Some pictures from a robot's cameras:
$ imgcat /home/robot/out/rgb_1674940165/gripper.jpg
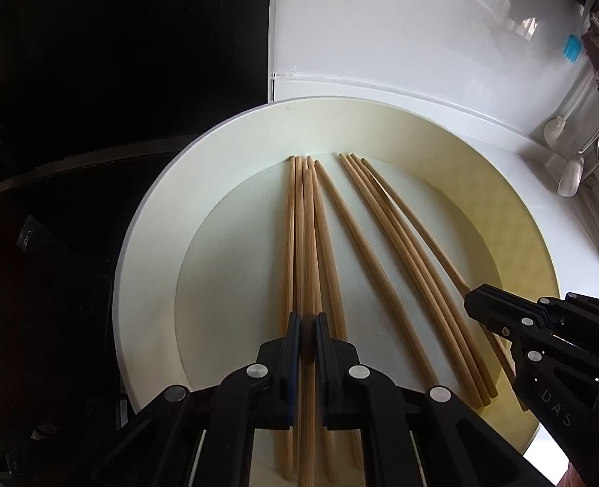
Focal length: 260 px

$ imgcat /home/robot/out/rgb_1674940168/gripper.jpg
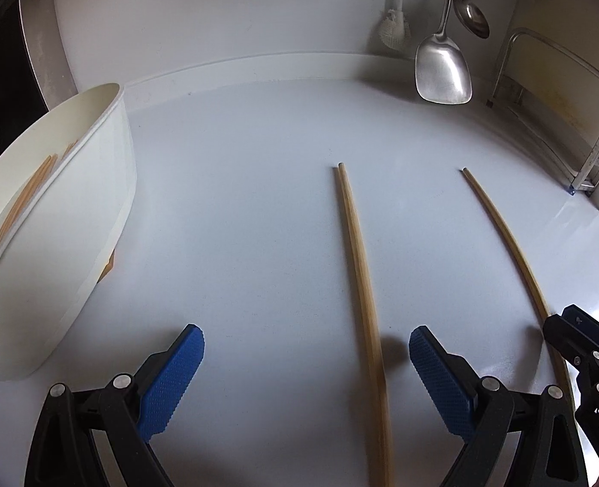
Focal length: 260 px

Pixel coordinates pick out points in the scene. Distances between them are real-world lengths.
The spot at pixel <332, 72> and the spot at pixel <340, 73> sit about 1.1 cm from each other.
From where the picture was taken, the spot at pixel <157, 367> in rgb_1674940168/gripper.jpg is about 7.4 cm away.
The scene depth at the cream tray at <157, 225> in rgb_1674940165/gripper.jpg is 13.6 cm.
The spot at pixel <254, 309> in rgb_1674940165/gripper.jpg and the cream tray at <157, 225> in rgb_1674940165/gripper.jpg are 7.8 cm apart.
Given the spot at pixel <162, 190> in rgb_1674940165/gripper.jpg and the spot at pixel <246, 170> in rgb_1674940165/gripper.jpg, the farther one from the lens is the spot at pixel <246, 170> in rgb_1674940165/gripper.jpg.
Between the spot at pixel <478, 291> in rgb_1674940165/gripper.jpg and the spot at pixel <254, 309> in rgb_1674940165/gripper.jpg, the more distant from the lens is the spot at pixel <254, 309> in rgb_1674940165/gripper.jpg.
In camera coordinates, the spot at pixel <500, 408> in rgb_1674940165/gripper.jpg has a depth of 11.7 cm.
